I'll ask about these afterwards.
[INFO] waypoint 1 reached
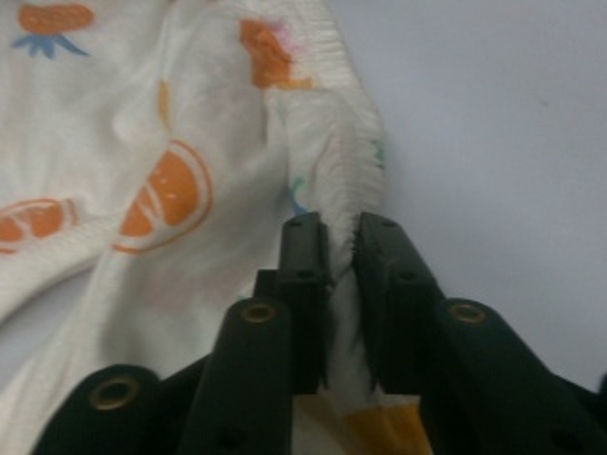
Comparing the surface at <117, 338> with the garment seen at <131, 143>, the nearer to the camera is the surface at <117, 338>.
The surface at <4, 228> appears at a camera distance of 0.096 m.
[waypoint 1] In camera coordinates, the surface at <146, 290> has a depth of 0.092 m.
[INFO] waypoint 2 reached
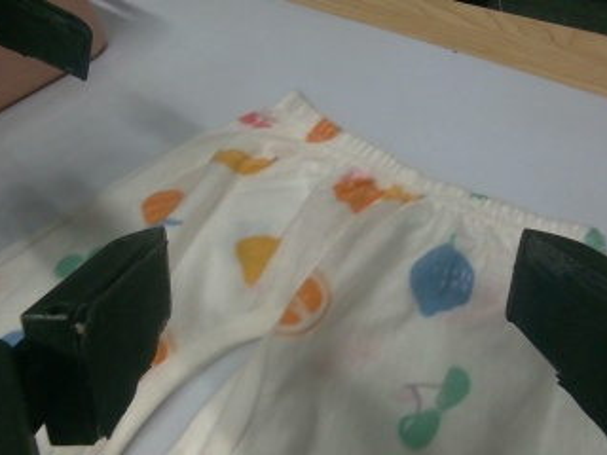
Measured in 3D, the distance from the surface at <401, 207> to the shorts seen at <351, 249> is 0.034 m.
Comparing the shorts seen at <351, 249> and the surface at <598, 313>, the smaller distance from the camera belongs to the surface at <598, 313>.
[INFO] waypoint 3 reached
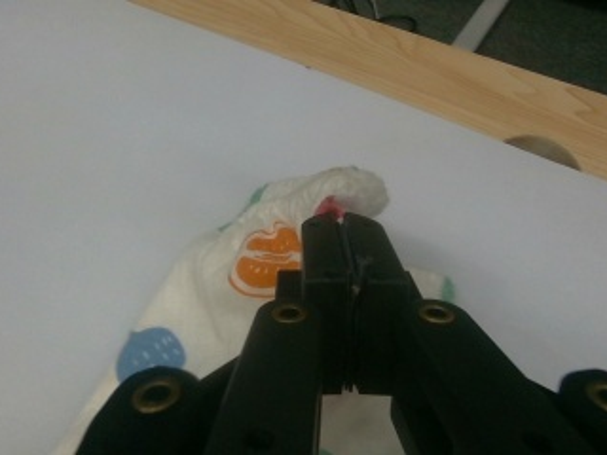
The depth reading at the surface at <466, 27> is 1.278 m.
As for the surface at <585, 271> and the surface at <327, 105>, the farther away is the surface at <327, 105>.
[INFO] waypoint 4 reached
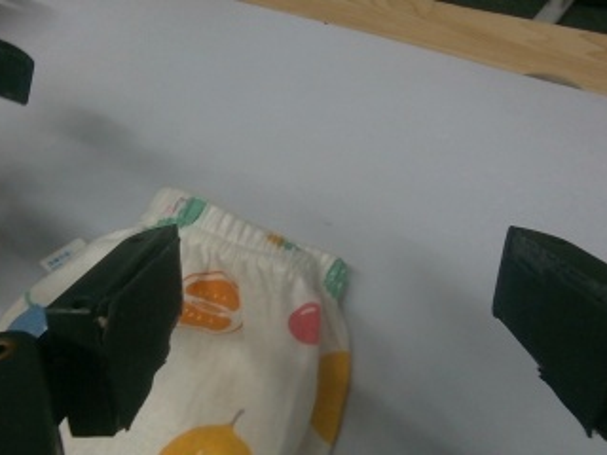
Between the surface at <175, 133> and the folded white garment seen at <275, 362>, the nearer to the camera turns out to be the folded white garment seen at <275, 362>.
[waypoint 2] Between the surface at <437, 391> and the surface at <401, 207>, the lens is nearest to the surface at <437, 391>.
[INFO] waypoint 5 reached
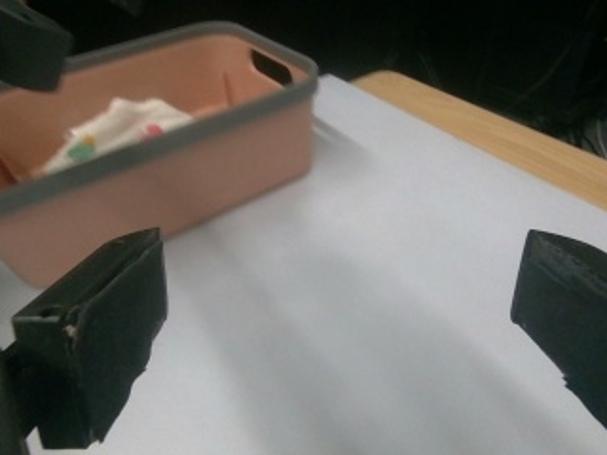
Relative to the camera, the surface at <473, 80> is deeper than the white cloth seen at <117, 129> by 0.941 m.
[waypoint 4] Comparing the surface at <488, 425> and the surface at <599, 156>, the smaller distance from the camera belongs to the surface at <488, 425>.
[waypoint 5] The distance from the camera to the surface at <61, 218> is 0.254 m.
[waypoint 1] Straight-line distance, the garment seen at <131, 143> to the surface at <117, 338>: 0.054 m.
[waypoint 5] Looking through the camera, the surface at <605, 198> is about 0.348 m away.
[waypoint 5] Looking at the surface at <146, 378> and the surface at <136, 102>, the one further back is the surface at <136, 102>.
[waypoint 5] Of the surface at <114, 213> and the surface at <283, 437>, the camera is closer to the surface at <283, 437>.
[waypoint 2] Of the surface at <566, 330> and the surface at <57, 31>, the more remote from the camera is the surface at <57, 31>.
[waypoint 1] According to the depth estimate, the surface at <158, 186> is 0.088 m from the camera.
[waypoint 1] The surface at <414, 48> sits 0.159 m from the camera.
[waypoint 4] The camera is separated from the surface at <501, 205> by 0.188 m.
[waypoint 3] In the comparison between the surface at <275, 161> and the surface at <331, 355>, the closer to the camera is the surface at <331, 355>.
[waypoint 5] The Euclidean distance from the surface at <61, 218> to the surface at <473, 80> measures 1.358 m.
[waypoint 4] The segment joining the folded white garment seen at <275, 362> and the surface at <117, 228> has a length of 0.116 m.
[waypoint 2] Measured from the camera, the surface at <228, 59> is 0.312 m away.
